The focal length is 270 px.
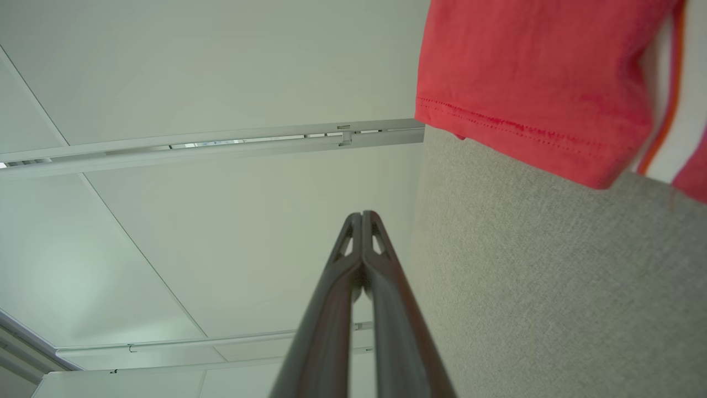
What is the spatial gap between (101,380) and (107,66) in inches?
52.74

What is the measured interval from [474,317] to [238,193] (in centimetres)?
66.0

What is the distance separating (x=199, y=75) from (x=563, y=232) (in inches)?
27.80

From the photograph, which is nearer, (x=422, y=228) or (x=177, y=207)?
(x=422, y=228)

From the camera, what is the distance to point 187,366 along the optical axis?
1173 millimetres

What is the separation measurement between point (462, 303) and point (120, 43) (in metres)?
0.806

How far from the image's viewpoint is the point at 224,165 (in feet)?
2.320

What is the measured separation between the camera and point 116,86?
605 mm

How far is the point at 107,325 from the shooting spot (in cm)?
97.4

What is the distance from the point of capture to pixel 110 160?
0.661 metres

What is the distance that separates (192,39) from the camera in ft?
1.846

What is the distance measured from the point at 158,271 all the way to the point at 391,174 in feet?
2.649

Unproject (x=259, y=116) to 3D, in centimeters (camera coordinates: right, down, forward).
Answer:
(-22.4, -19.3, 65.9)

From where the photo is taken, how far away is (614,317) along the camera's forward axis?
0.135m

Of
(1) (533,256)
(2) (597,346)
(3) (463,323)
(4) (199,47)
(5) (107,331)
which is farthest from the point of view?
(5) (107,331)

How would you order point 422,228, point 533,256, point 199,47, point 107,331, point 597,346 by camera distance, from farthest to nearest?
point 107,331
point 199,47
point 422,228
point 533,256
point 597,346

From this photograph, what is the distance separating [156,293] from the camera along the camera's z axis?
3.005 ft

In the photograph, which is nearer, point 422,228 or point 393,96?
point 422,228

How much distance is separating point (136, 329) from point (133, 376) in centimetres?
33.9

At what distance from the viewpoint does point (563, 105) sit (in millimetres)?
112

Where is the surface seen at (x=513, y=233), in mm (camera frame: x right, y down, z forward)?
(127, 29, 211)

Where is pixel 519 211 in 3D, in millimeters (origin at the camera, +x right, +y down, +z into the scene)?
(126, 12, 203)

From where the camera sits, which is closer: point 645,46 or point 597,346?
point 645,46
